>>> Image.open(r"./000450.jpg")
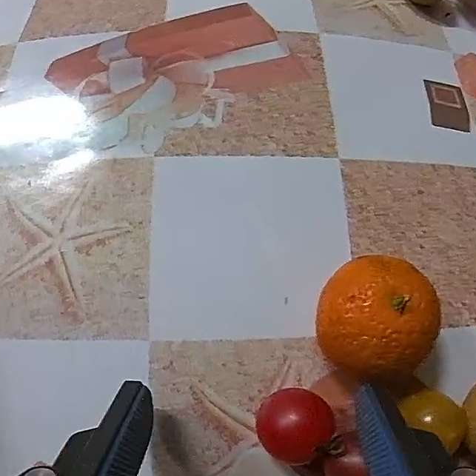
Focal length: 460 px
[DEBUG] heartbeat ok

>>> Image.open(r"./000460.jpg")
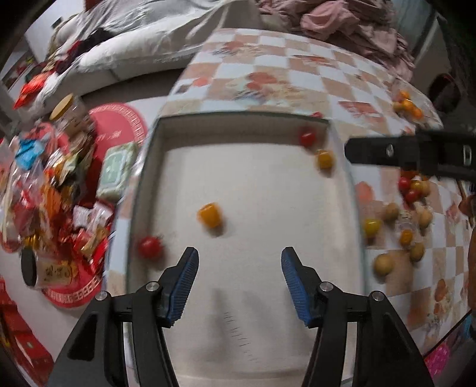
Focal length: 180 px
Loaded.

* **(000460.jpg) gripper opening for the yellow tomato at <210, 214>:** 0.8 inches
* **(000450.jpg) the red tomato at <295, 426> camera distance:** 4.6 inches
